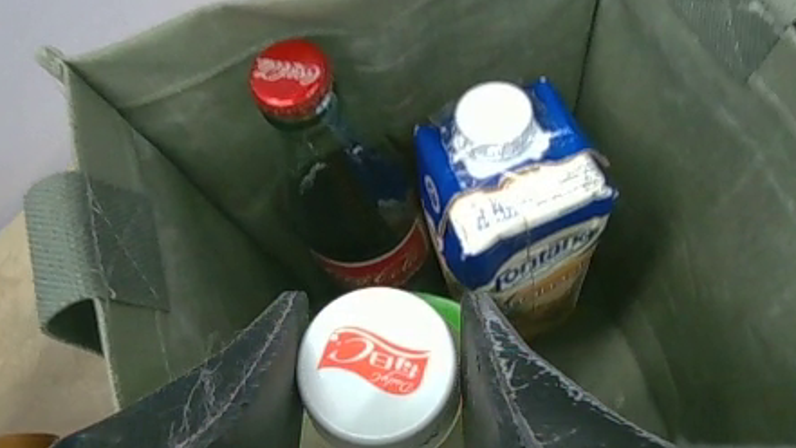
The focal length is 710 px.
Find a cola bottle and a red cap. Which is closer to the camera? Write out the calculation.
Cola bottle: at (351, 194), depth ≈ 30.7 cm
Red cap: at (291, 80), depth ≈ 22.8 cm
Depths: 22.8 < 30.7
Closer to the camera: red cap
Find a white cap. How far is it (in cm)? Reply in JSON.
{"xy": [378, 354], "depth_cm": 12.6}
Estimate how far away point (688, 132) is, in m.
0.274
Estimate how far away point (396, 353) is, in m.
0.126
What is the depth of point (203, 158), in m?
0.283
